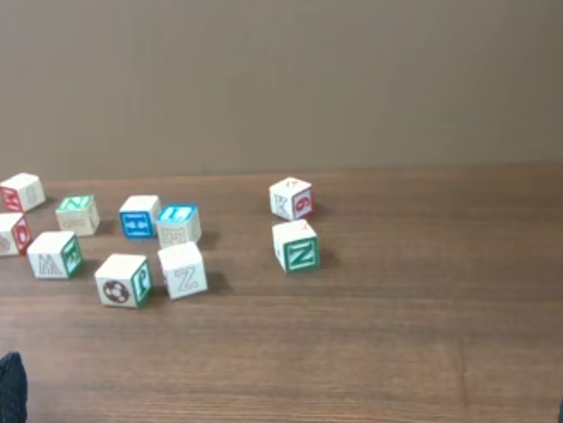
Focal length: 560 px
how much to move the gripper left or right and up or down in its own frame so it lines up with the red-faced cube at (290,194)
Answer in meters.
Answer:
0.007 m to the left, 0.153 m down
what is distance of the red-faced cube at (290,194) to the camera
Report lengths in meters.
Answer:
0.522 m
